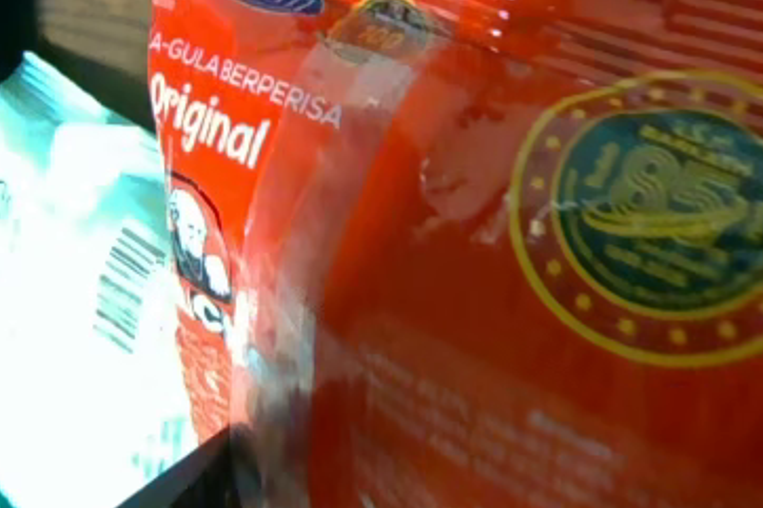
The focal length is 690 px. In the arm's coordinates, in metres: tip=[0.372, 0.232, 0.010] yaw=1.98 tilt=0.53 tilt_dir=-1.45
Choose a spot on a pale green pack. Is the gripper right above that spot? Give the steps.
Pale green pack: pixel (72, 313)
Spot straight below the gripper: (485, 475)
Gap right in the image: about -0.093 m
Gap up in the image: about 0.005 m
Image right, in the arm's axes = (cos(yaw), sin(yaw)) = (cos(1.98), sin(1.98)) = (-0.398, 0.917)
Image up, in the arm's axes = (-sin(yaw), cos(yaw)) = (-0.917, -0.398)
Move = gap right * image right + gap up * image up = -0.093 * (-0.398, 0.917) + 0.005 * (-0.917, -0.398) = (0.032, -0.087) m
New position = tip + move = (0.372, 0.232) + (0.032, -0.087) = (0.404, 0.145) m
Length of the move = sqrt(0.032^2 + (-0.087)^2) = 0.093 m
Lined up (within 0.02 m)? 0.093 >= 0.02, so no
